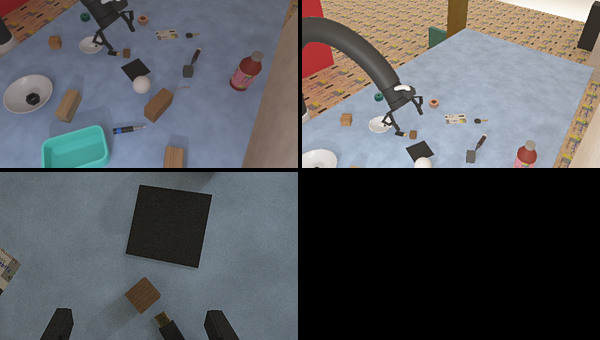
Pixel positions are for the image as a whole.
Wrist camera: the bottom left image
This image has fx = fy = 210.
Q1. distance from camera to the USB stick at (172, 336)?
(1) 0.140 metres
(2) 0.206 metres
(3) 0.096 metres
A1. 2

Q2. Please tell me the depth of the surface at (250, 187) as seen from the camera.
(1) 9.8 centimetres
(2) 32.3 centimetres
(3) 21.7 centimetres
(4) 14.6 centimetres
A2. 3

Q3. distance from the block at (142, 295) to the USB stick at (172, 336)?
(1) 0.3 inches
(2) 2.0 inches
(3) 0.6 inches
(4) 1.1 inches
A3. 2

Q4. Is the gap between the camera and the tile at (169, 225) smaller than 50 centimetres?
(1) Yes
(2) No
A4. 1

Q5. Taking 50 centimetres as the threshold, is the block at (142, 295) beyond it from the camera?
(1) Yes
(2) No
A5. 2

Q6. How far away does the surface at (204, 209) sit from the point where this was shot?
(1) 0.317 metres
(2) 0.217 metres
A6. 2

